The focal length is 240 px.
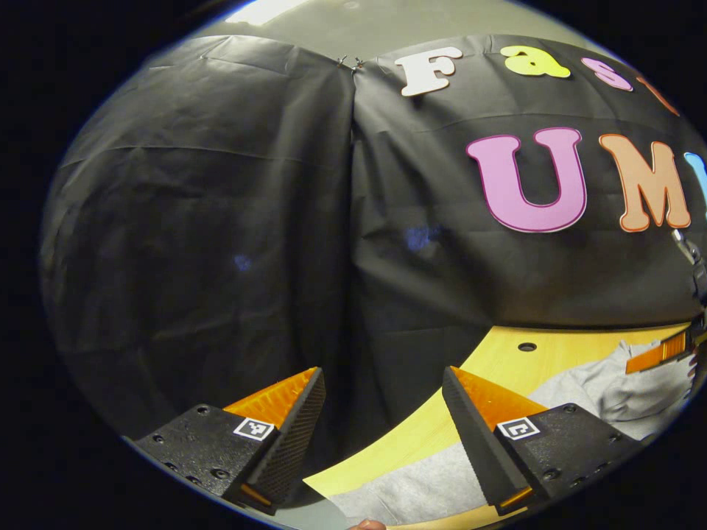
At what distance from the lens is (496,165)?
49.6 cm

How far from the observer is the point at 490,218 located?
1.789 feet

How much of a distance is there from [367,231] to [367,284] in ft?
0.604

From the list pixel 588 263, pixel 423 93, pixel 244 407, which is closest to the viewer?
pixel 244 407

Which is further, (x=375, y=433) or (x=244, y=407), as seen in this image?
(x=375, y=433)

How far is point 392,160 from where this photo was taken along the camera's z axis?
0.661m

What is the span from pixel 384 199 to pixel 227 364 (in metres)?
0.640

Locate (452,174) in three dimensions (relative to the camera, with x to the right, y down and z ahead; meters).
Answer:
(0.275, -0.299, 0.585)

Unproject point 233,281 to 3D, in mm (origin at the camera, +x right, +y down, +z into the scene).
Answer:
(-229, 34, 404)

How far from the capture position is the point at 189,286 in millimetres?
342

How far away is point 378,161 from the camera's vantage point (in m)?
0.673

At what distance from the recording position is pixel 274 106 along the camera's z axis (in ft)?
1.452

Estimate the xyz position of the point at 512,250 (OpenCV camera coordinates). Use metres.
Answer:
(0.420, -0.046, 0.522)

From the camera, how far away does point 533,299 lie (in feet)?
1.665

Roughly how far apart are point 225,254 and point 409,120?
2.274 ft

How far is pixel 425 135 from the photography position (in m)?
0.604

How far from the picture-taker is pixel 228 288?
0.396 meters

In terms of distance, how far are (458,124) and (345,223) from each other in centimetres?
48.9

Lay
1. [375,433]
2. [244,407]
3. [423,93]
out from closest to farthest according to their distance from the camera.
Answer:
[244,407] < [423,93] < [375,433]

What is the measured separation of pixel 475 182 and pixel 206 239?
66.1cm

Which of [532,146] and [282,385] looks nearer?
[282,385]

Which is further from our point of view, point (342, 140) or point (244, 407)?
point (342, 140)

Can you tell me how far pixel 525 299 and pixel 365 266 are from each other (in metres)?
0.489
